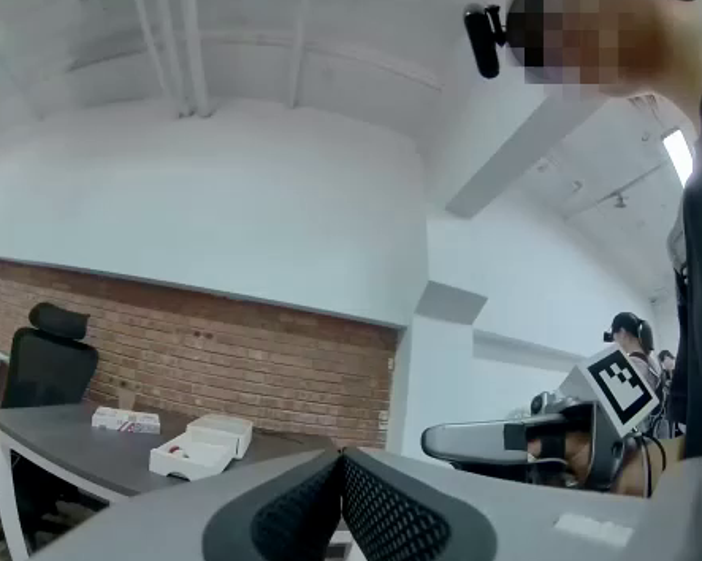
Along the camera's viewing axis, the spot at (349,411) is 1.202 metres out.
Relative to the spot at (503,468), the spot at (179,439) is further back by 0.400 metres.
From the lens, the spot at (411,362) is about 1.196 metres away.
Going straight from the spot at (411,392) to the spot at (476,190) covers 1.190 metres.
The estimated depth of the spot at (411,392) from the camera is 1.131 metres.
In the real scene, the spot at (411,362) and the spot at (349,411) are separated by 0.445 metres, point to point.
